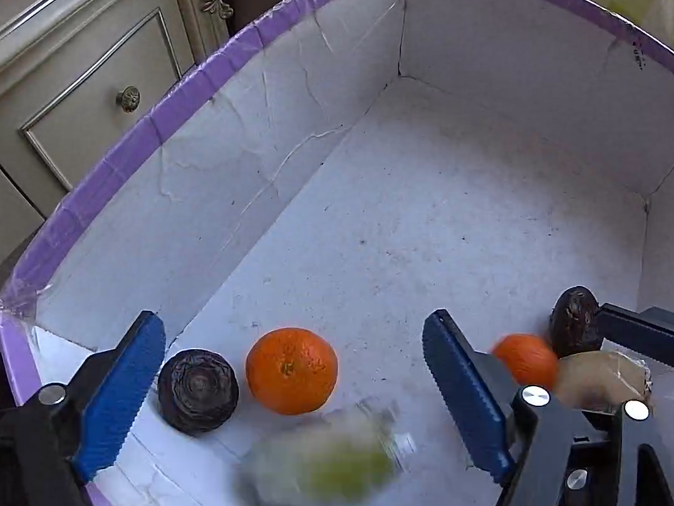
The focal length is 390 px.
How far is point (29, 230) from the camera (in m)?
0.350
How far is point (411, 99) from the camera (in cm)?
28.4
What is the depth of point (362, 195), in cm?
24.1
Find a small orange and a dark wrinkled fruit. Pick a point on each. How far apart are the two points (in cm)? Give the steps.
Small orange: at (289, 368), depth ≈ 15.8 cm
Dark wrinkled fruit: at (198, 387), depth ≈ 16.3 cm
Difference in the image plane ≈ 4.4 cm
Depth difference = 16.3 - 15.8 = 0.5 cm
Straight-line distance = sqrt(difference in the image plane^2 + depth difference^2) = sqrt(4.4^2 + 0.5^2) = 4.4 cm
